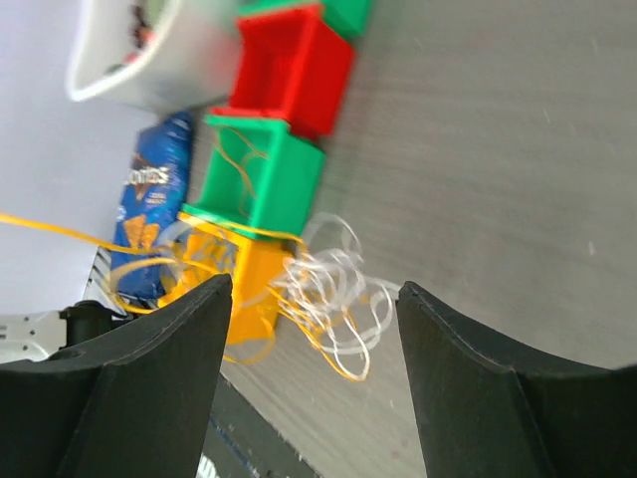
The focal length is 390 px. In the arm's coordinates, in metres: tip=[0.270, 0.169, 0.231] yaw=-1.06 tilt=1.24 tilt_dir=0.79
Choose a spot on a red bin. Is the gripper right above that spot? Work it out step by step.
Red bin: at (295, 69)
Spot straight below the gripper: (486, 317)
Gap right in the picture ≈ -0.129 m
Gap up in the picture ≈ 0.240 m
Picture right, in the arm's axes = (cos(yaw), sin(yaw)) = (cos(-1.06), sin(-1.06)) = (0.489, -0.872)
Picture up, in the arm's axes = (-sin(yaw), cos(yaw)) = (0.872, 0.489)
Move = gap right * picture right + gap up * picture up = -0.129 * (0.489, -0.872) + 0.240 * (0.872, 0.489) = (0.146, 0.230) m
Goal = tip + move = (0.270, 0.169) + (0.146, 0.230) = (0.416, 0.399) m
Distance to move = sqrt(0.146^2 + 0.230^2) = 0.272 m
Lined up (within 0.02 m)? 0.272 >= 0.02, so no
